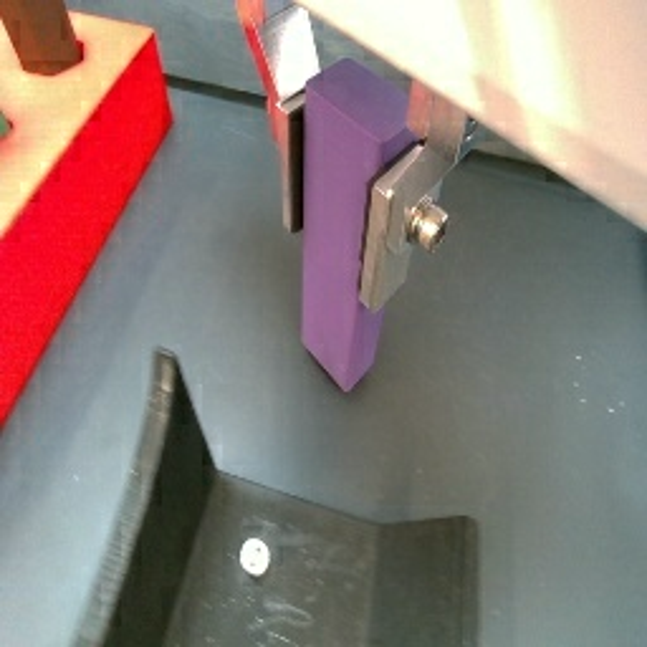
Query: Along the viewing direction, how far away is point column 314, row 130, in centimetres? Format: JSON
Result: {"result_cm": 12.9}
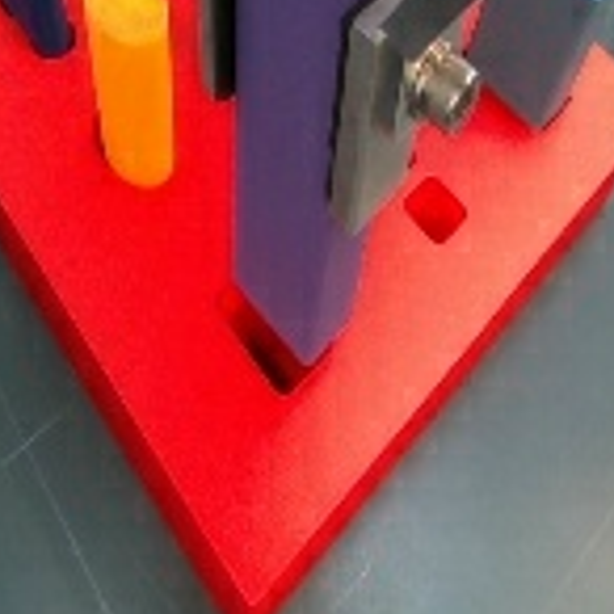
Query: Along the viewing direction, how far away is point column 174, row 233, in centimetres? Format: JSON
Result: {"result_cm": 22.5}
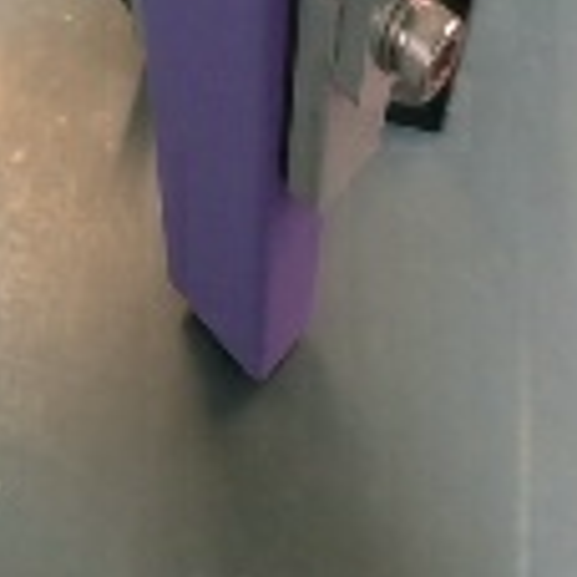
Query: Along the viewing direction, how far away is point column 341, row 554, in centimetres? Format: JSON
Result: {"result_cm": 17.7}
